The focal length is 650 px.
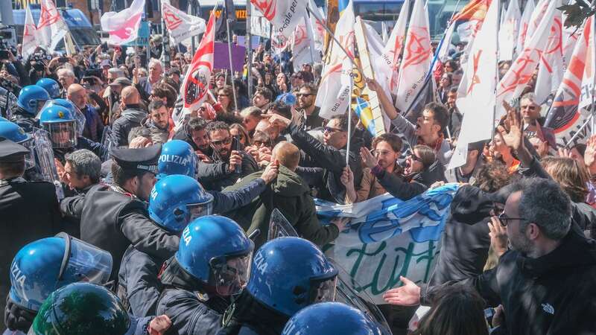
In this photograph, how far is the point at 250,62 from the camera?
397 inches

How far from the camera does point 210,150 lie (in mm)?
6086

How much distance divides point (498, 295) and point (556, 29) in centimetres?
600

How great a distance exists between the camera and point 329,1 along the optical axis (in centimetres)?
915

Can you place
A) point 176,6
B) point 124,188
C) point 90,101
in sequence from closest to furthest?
point 124,188 < point 90,101 < point 176,6

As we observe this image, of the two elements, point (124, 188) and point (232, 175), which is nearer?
point (124, 188)

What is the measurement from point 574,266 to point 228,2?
29.1 ft

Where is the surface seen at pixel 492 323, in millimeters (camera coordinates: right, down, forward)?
(1049, 843, 3537)

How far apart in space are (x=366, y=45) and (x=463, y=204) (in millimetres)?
3344

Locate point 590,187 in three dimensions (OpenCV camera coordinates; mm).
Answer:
(2099, 142, 4699)

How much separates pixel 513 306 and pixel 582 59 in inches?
200

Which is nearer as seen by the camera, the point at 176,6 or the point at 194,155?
the point at 194,155

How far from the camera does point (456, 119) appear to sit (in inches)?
355

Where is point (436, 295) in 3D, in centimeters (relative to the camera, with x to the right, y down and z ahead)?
(59, 54, 276)

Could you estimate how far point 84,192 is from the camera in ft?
14.4

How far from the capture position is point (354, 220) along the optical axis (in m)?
5.34

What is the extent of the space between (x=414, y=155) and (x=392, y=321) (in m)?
1.41

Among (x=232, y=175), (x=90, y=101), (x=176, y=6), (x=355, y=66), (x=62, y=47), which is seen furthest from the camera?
(x=176, y=6)

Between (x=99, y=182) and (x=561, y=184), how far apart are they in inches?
120

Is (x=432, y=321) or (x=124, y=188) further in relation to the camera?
(x=124, y=188)

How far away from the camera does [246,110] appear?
7121mm

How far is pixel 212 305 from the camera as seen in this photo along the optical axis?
277 centimetres

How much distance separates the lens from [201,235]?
271cm
